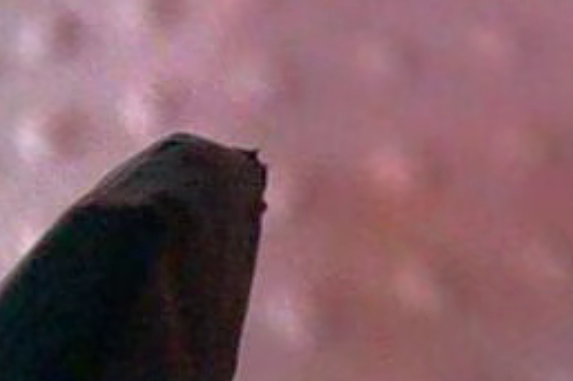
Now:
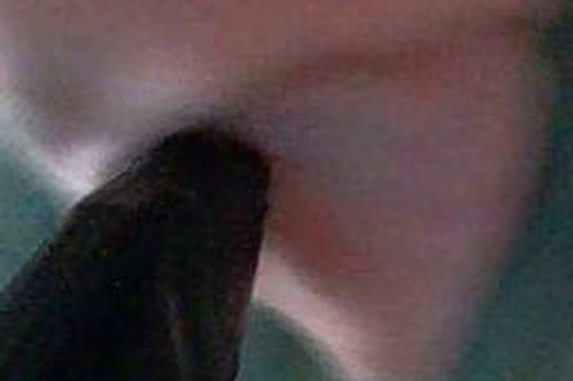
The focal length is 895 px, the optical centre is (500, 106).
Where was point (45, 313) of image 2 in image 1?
on the gripper
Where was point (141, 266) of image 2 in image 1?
on the gripper
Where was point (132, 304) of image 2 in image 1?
on the gripper
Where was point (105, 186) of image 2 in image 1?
on the gripper
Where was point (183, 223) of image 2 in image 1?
on the gripper
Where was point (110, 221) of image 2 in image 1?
on the gripper
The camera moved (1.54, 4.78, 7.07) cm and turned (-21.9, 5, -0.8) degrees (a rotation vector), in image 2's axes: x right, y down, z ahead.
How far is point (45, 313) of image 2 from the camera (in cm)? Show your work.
In image 1: it moves with the camera, so can't triangulate
Depth by eye ~ 6.3 cm
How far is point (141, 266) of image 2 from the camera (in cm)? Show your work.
In image 1: it moves with the camera, so can't triangulate
Depth by eye ~ 7.0 cm
